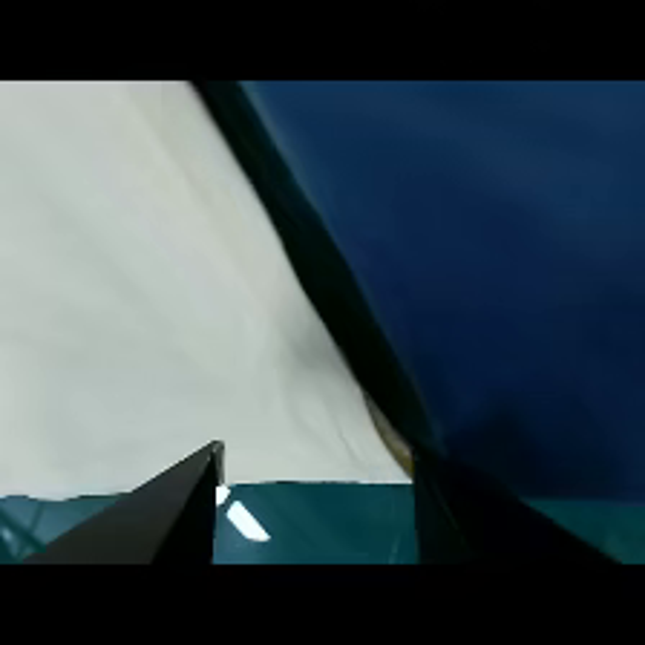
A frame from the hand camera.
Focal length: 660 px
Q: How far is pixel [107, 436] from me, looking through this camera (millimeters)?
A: 217 mm
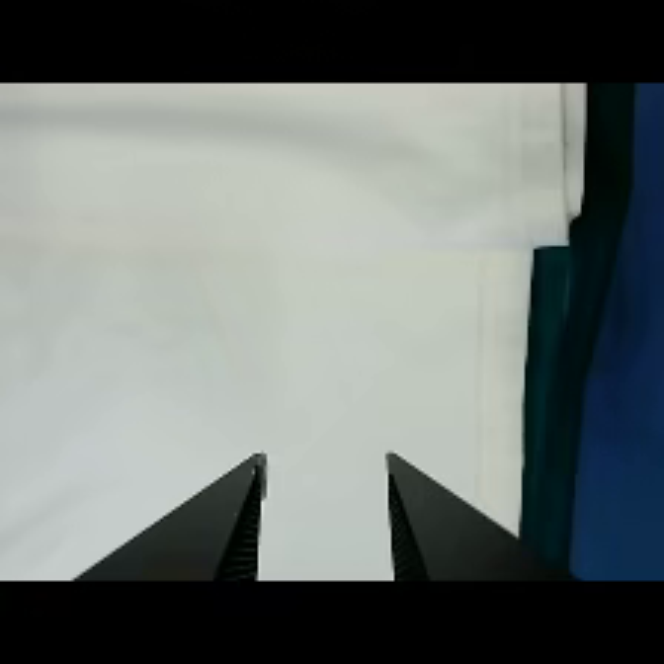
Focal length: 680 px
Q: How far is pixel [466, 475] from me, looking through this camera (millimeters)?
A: 281 mm
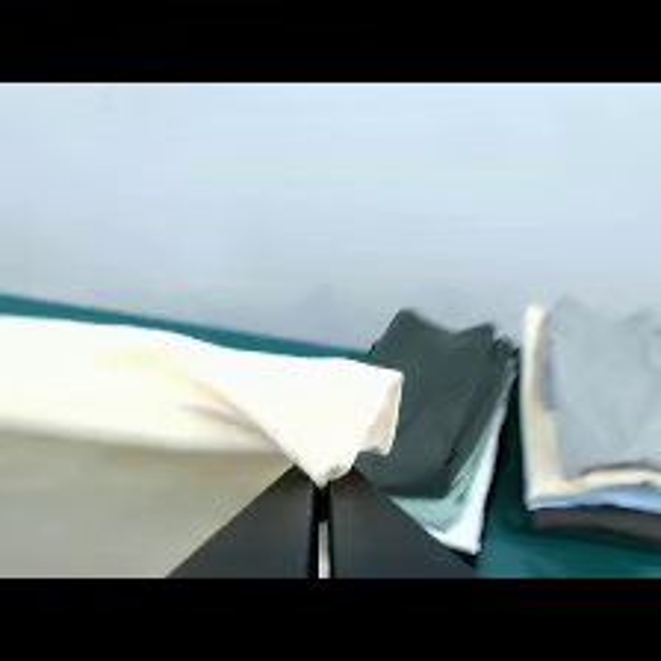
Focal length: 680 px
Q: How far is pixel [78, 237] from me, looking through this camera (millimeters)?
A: 1050 mm
